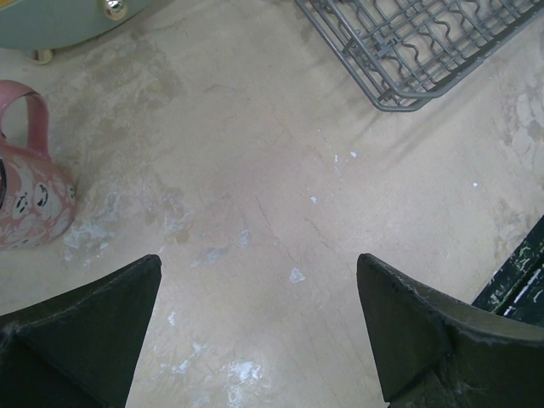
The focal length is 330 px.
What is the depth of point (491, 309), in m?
0.40
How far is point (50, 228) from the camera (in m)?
0.28
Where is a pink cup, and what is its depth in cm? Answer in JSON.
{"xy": [36, 190], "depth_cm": 24.3}
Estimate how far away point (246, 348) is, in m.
0.34
